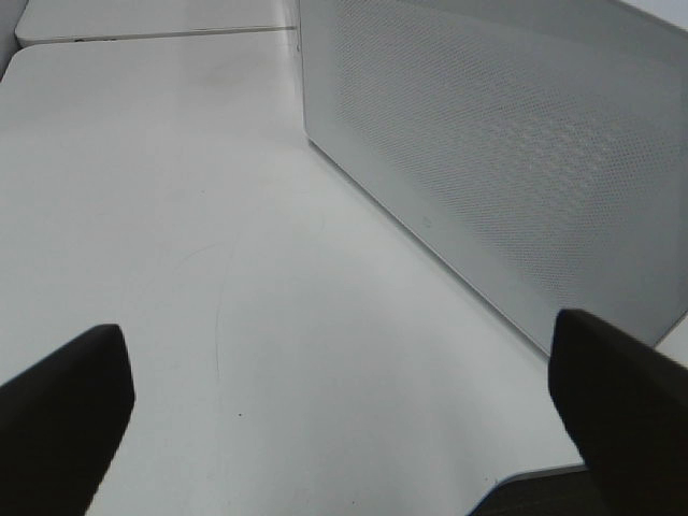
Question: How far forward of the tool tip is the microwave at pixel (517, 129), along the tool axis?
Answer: Around 20.6 cm

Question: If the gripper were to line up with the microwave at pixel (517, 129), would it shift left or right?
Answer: Right

